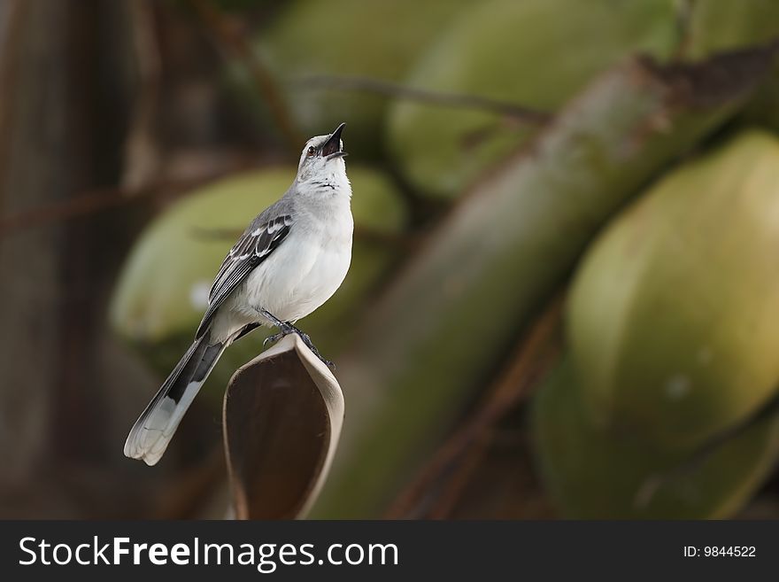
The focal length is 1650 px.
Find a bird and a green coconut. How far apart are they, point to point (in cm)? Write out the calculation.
Bird: pixel (265, 283), depth ≈ 92.4 cm
Green coconut: pixel (203, 248), depth ≈ 137.1 cm
Difference across the image ≈ 9.1 cm
Depth difference = 137.1 − 92.4 = 44.7 cm
Total distance = √(difference across the image² + depth difference²) = √(9.1² + 44.7²) = 45.6 cm
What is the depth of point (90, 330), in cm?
177.2
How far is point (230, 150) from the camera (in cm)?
181.1
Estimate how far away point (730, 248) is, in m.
1.320
